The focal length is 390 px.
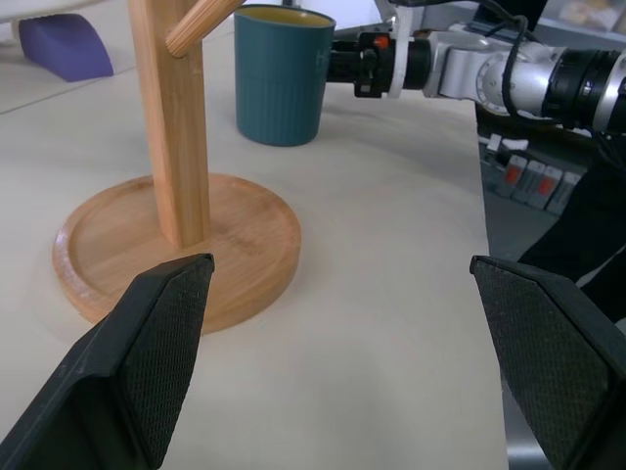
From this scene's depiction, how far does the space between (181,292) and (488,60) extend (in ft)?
1.206

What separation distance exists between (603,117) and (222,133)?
31.3 centimetres

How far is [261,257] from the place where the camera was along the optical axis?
211mm

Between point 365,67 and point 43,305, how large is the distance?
31.6 centimetres

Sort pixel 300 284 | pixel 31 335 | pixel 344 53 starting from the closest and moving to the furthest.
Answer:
pixel 31 335
pixel 300 284
pixel 344 53

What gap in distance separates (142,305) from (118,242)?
156 millimetres

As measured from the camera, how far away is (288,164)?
0.315 metres

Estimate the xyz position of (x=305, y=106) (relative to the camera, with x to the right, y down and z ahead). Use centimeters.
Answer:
(-0.6, -10.8, 32.1)

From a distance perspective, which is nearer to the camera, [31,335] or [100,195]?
[31,335]

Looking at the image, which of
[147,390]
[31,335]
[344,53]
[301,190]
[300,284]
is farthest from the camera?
[344,53]

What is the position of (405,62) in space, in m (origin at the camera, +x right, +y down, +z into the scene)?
(0.086, -0.162, 0.357)

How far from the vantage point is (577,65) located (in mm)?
308

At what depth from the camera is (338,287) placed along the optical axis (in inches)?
8.48

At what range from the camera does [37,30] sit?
1.199 ft

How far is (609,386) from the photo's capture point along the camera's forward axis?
60 millimetres

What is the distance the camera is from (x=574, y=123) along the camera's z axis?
1.058 feet

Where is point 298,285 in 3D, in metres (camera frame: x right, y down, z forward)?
(-0.008, 0.027, 0.213)

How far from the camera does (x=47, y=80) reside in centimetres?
38.2

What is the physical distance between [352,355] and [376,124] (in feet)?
0.920

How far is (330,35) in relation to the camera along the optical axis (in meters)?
0.300

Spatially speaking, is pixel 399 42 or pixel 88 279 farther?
pixel 399 42

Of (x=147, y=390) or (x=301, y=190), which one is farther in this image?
(x=301, y=190)

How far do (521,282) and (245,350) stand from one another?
130mm
